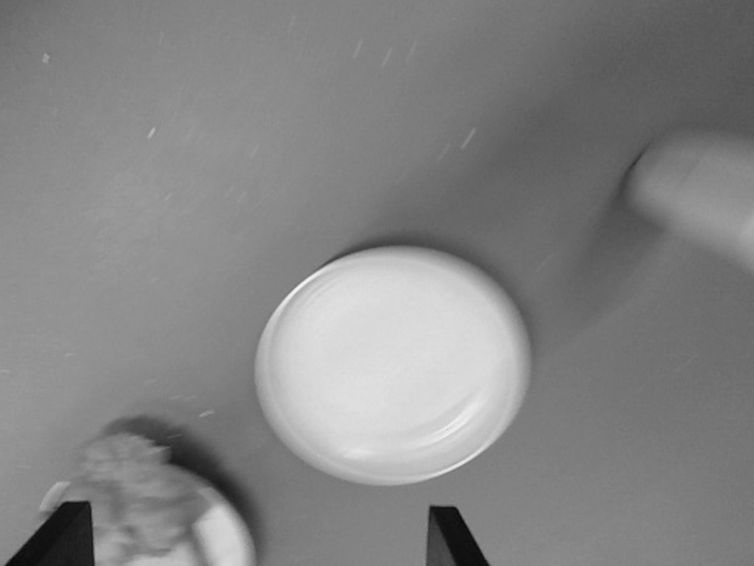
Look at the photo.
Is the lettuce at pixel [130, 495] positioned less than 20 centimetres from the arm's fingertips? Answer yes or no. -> No
